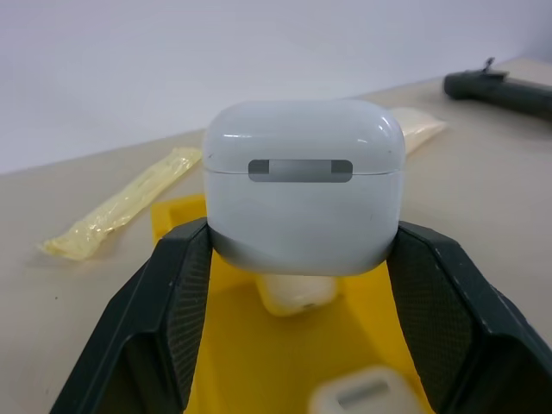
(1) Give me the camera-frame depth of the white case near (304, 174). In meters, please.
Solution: 0.084 meters
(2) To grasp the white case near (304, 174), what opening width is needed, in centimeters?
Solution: 5.0 centimeters
